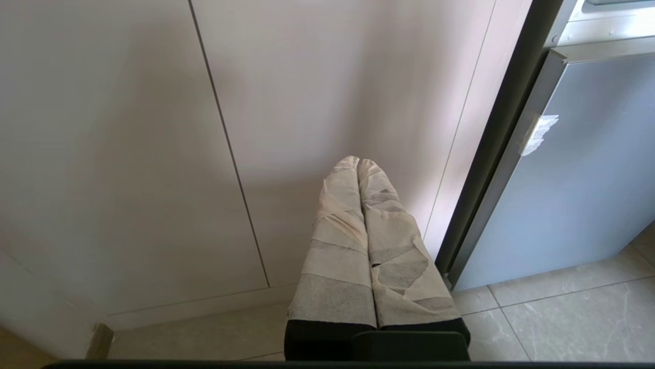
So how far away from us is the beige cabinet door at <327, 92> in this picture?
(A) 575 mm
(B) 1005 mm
A
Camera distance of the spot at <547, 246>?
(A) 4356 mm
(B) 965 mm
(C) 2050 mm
B
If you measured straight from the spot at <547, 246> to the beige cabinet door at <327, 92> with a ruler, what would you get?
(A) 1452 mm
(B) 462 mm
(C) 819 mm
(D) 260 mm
C
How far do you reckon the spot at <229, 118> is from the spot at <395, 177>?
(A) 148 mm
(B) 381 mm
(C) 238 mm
B
